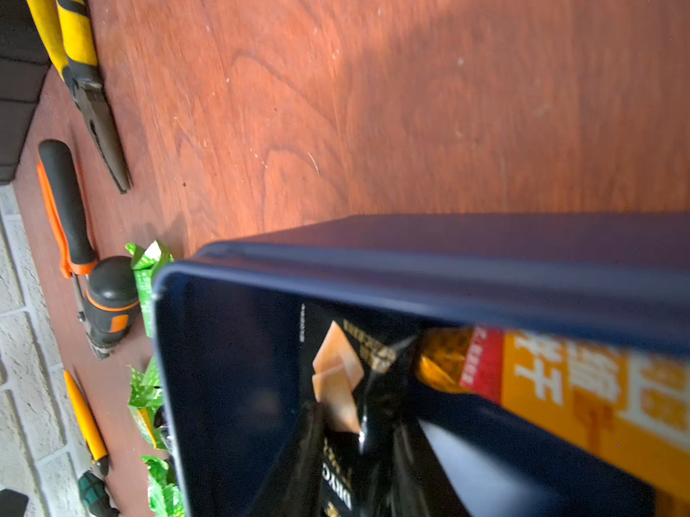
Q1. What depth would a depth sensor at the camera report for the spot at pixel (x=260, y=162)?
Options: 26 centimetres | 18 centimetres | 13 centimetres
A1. 13 centimetres

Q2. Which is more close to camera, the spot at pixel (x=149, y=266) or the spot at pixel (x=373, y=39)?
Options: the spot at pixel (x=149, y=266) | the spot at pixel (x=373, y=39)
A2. the spot at pixel (x=373, y=39)

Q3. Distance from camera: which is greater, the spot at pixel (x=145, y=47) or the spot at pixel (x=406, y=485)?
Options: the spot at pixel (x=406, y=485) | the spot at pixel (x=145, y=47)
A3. the spot at pixel (x=145, y=47)

